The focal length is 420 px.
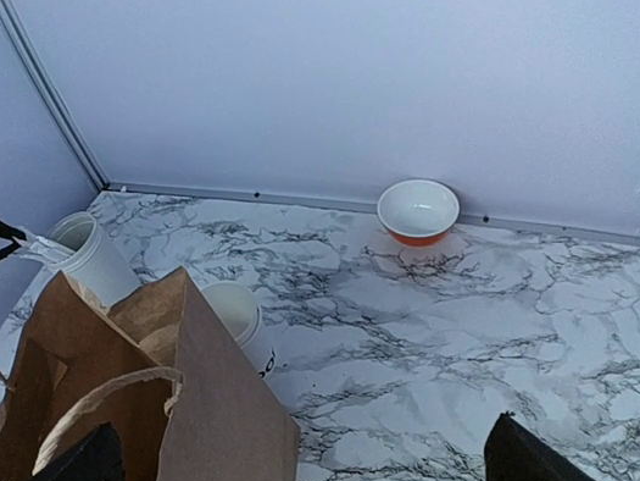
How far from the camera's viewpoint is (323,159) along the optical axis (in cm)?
66.9

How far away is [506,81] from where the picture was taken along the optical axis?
1.540 ft

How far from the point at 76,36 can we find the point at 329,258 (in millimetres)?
612

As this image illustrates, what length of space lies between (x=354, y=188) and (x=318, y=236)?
0.103 metres

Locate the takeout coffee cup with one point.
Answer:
(233, 314)

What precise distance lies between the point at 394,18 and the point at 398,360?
0.419m

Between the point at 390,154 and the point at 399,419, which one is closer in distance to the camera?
the point at 399,419

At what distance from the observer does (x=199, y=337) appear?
8.89 inches

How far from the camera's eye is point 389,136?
596mm

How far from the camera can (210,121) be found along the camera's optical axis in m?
0.686

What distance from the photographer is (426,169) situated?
0.617 meters

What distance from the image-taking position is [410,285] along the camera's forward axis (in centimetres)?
57.0

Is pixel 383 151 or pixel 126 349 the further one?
pixel 383 151

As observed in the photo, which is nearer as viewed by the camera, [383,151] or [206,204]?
[383,151]

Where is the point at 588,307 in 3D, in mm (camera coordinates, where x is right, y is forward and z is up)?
(363, 486, -89)

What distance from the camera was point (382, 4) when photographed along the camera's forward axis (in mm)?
453

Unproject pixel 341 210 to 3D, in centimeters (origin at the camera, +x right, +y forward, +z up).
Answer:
(3.6, 69.5, 4.9)

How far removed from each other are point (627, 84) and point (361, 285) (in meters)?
0.452
